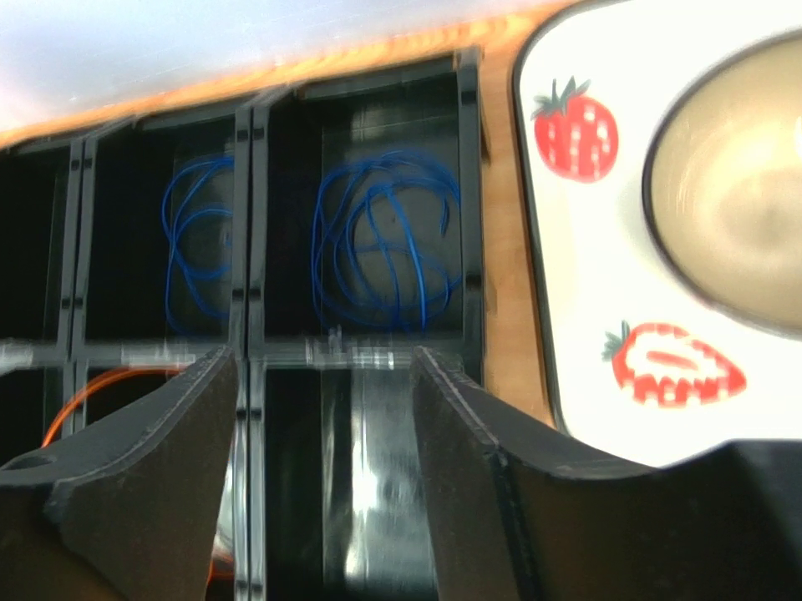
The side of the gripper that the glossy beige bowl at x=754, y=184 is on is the right.
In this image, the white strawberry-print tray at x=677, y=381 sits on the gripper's right.
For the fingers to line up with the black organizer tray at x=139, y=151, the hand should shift 0.13 m to the left.
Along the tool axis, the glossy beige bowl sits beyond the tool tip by 0.13 m.
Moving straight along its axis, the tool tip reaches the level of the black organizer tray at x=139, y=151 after 0.23 m.
